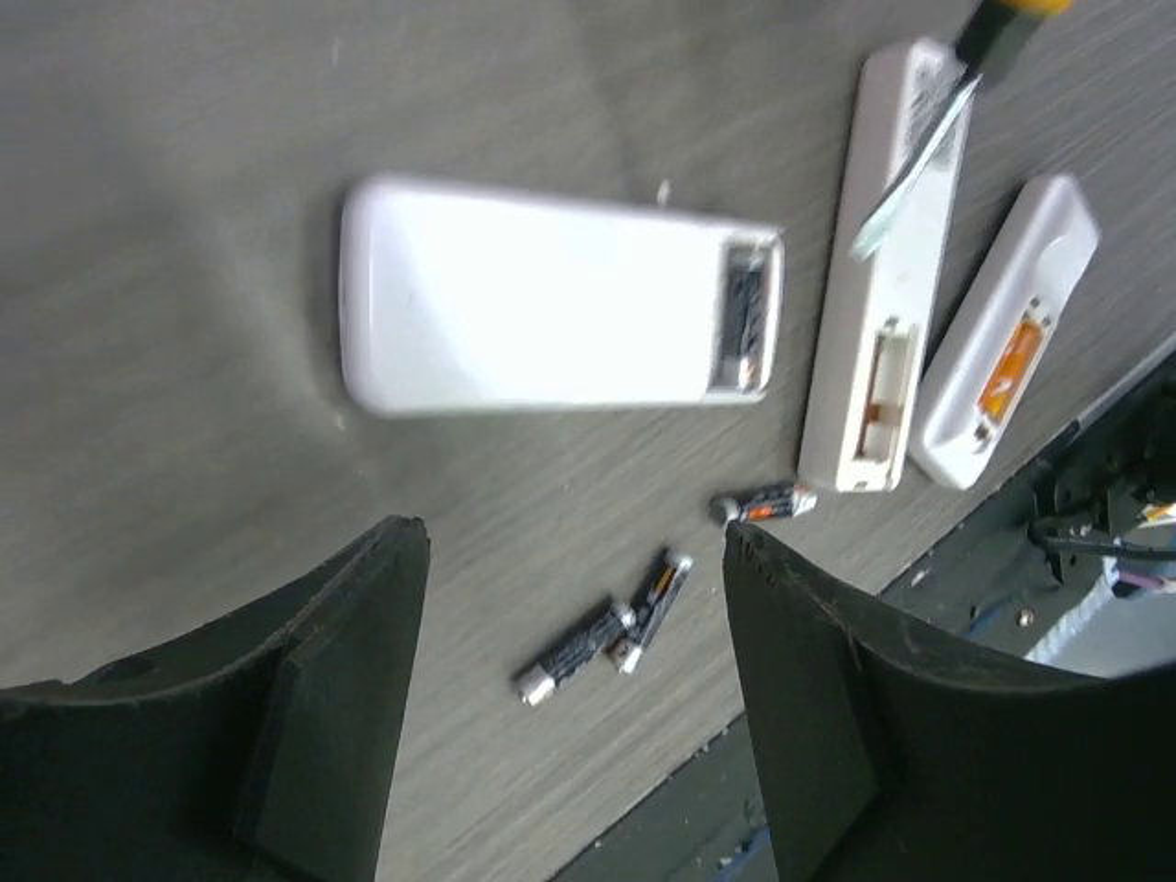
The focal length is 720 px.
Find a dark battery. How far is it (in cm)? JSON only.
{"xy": [667, 577], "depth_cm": 23.7}
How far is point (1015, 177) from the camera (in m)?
0.30
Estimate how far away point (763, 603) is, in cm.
11.5
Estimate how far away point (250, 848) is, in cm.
7.3
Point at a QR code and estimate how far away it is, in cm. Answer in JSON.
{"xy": [932, 81], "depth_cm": 23.2}
